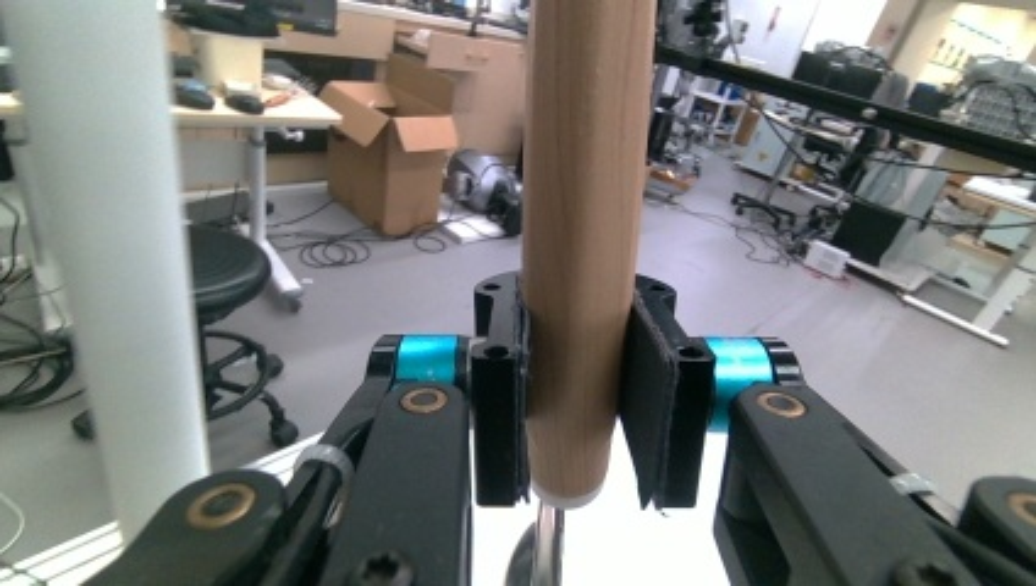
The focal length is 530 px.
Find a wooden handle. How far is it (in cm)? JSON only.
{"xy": [592, 37], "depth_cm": 7.5}
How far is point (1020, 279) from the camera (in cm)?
271.2
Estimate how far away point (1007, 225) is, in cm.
327.4
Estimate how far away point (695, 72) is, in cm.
122.2
